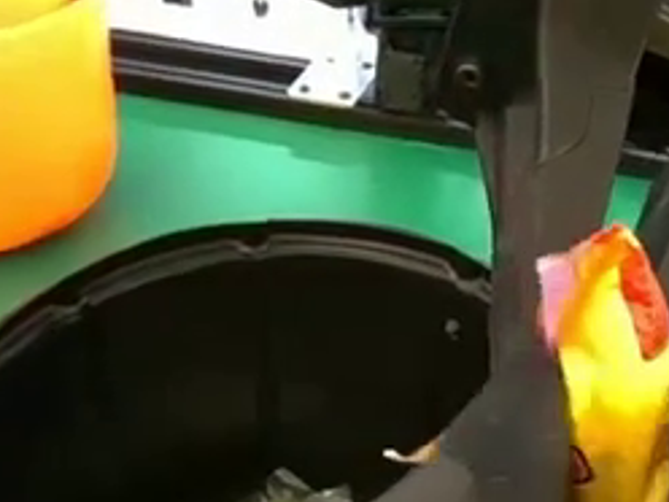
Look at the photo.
relative depth point (335,487) wrt the yellow candy packet near (616,381) = 25.9 centimetres
relative depth point (548,4) wrt point (532,349) = 3.3 centimetres
relative depth point (111,236) wrt point (352,268) = 22.2 centimetres
relative depth point (93,257) wrt point (133,336) = 21.4 centimetres
